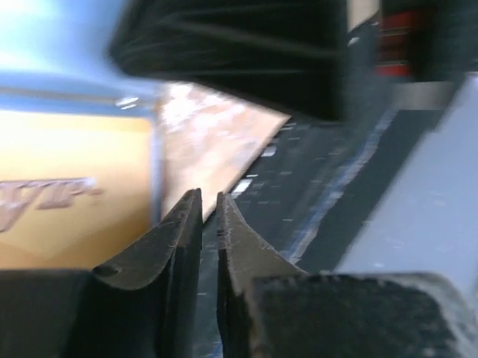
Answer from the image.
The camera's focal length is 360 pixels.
The gold credit card @ (31,189) has a depth from the camera of 12.3 cm.
The gold credit card @ (31,189) is positioned to the gripper's left.
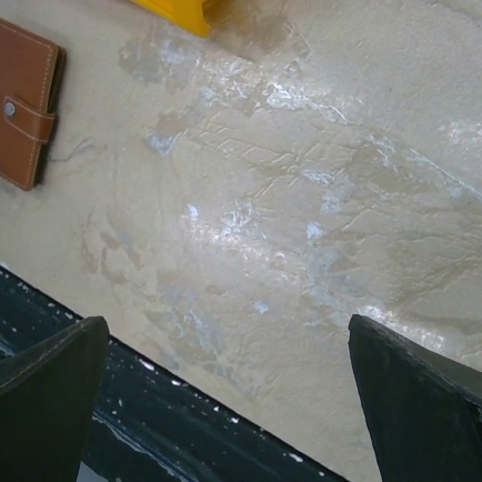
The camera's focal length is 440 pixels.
The yellow bin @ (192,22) has a depth from the camera of 20.4 cm.
The yellow bin is positioned to the gripper's left.
